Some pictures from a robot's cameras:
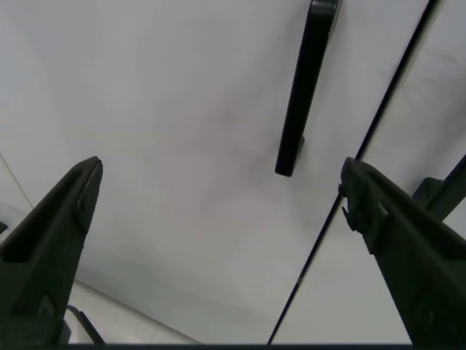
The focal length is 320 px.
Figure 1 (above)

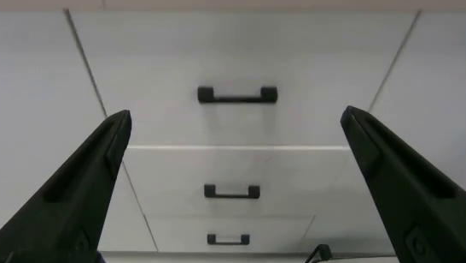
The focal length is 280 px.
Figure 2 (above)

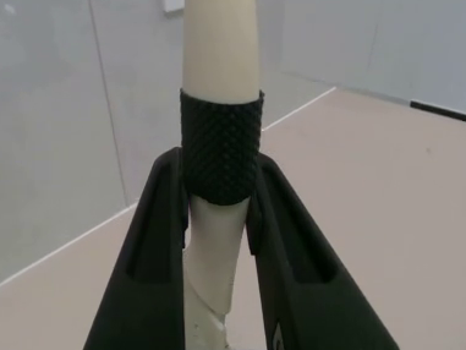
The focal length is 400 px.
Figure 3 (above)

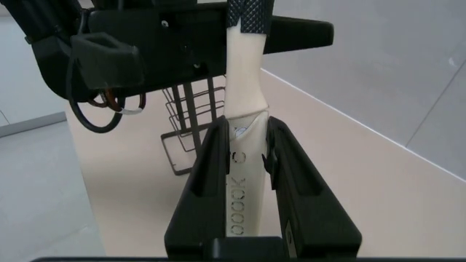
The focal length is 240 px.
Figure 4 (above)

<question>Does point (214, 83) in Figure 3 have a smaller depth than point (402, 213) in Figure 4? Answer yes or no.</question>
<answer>Yes.</answer>
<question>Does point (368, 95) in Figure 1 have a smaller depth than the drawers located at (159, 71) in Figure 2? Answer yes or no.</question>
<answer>Yes.</answer>
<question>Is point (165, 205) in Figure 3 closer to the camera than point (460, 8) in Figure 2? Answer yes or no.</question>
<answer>Yes.</answer>
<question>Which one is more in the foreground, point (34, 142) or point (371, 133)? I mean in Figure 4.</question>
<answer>point (371, 133)</answer>
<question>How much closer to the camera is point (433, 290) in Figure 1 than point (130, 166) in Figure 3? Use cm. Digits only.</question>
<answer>47.2</answer>
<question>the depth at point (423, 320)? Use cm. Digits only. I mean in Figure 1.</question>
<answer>8.3</answer>
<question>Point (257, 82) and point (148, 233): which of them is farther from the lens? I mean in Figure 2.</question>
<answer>point (148, 233)</answer>
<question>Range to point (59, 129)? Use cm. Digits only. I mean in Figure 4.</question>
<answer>169.9</answer>
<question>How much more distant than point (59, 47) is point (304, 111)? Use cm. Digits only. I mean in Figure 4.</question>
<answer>38.1</answer>
